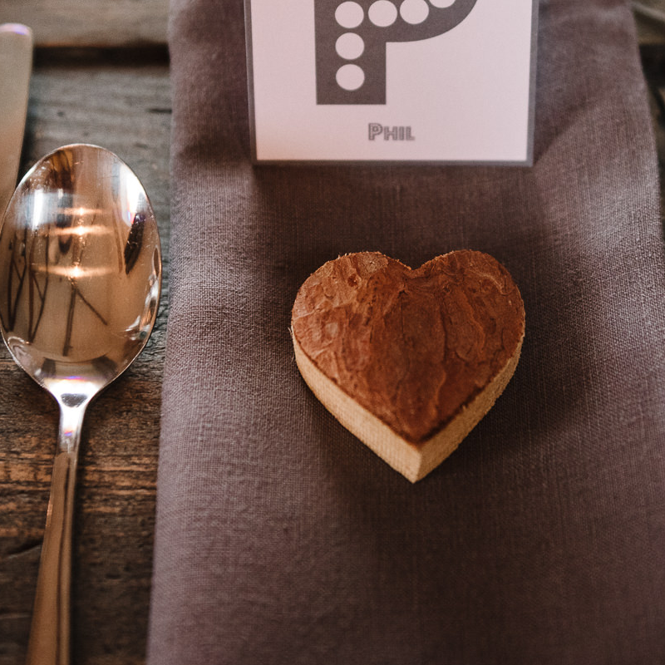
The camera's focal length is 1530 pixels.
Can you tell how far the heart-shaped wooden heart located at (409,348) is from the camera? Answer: ~12.1 in.
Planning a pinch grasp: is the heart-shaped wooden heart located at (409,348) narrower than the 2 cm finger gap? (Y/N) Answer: N.
